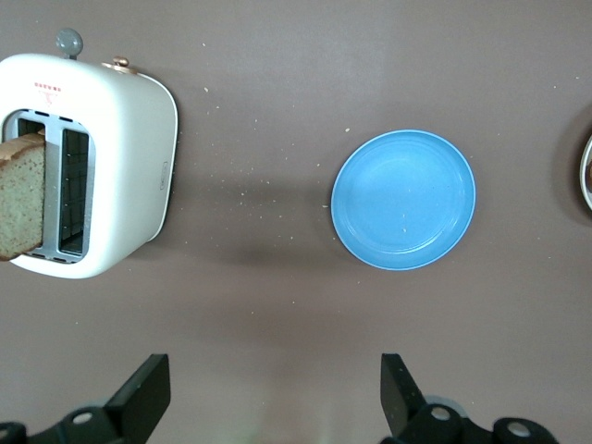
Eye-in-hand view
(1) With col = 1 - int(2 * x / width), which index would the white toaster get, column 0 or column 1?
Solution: Column 1.
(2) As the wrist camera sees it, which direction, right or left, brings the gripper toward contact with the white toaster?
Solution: Left.
